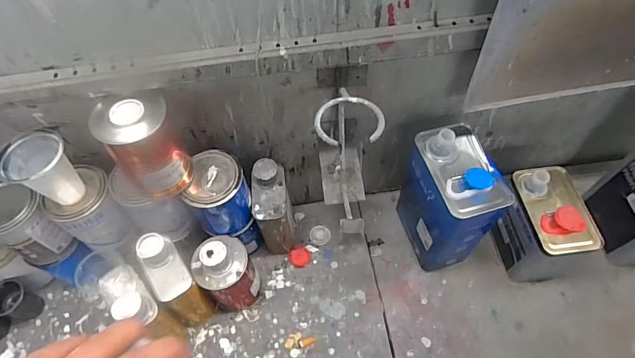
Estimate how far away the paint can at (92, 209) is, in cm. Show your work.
Edge pixels: (74, 166), (118, 246)
Actual span ≈ 15.9 cm
Span in pixels = √((118 - 74)² + (246 - 166)²) = 91 px
Focal length ≈ 400 px
Depth = focal length · actual span / span in pixels = 400 · 15.9 / 91 = 69.9 cm
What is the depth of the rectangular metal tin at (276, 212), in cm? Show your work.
Edge pixels: (263, 157), (280, 254)
Actual span ≈ 19.4 cm
Span in pixels = √((280 - 263)² + (254 - 157)²) = 98 px
Depth = focal length · actual span / span in pixels = 400 · 19.4 / 98 = 79.2 cm
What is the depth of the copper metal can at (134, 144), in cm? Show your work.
Edge pixels: (119, 97), (163, 199)
Actual span ≈ 16.4 cm
Span in pixels = √((163 - 119)² + (199 - 97)²) = 111 px
Depth = focal length · actual span / span in pixels = 400 · 16.4 / 111 = 59.1 cm
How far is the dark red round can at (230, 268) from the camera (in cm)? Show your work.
Edge pixels: (207, 238), (244, 308)
Actual span ≈ 14.8 cm
Span in pixels = √((244 - 207)² + (308 - 238)²) = 79 px
Depth = focal length · actual span / span in pixels = 400 · 14.8 / 79 = 74.9 cm
